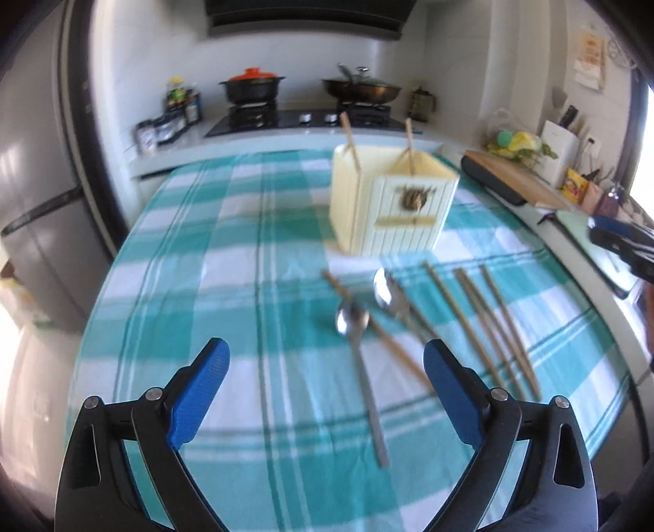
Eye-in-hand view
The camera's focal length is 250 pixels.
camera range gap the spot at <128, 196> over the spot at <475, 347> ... 12.6 in
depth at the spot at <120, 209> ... 22.3 in
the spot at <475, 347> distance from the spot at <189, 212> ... 20.4 in
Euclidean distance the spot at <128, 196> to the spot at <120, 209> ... 1.8 in
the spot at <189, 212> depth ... 17.0 in
